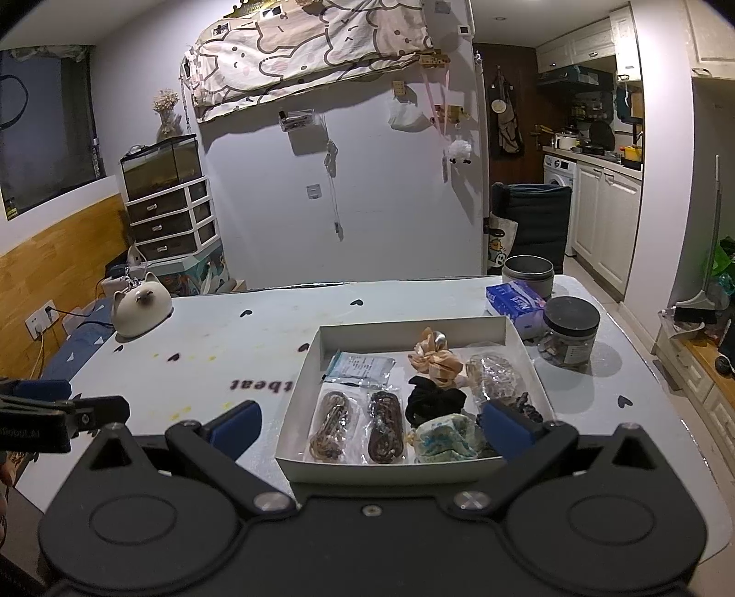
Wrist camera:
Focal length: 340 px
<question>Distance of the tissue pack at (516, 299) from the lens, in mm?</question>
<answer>565</answer>
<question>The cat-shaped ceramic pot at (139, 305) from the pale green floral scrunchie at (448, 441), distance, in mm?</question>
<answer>765</answer>
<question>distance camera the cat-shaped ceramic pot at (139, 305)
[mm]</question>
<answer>700</answer>
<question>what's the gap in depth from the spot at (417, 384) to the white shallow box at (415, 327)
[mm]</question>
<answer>112</answer>
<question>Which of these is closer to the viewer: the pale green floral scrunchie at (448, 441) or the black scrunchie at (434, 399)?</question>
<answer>pale green floral scrunchie</answer>
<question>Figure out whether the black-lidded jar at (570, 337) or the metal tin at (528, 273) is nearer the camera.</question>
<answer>black-lidded jar</answer>
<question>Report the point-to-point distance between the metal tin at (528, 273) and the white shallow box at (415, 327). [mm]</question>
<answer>318</answer>
